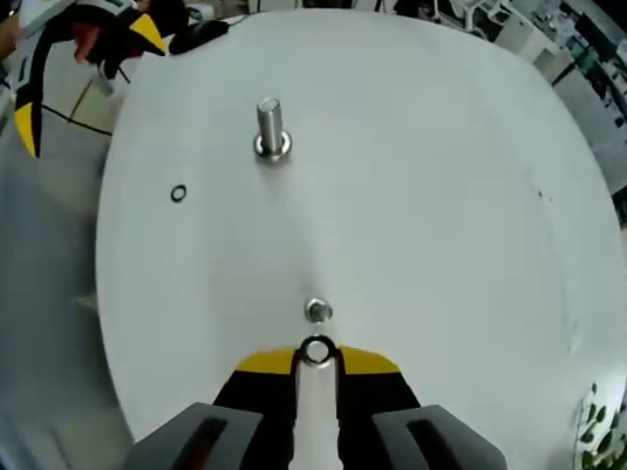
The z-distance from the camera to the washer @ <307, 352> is 12 centimetres.
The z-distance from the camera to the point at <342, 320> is 19 centimetres.
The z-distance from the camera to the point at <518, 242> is 23 centimetres.
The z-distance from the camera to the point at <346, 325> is 19 centimetres.
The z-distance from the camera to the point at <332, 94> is 26 centimetres.
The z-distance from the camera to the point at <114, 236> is 20 centimetres.
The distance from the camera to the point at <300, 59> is 28 centimetres.
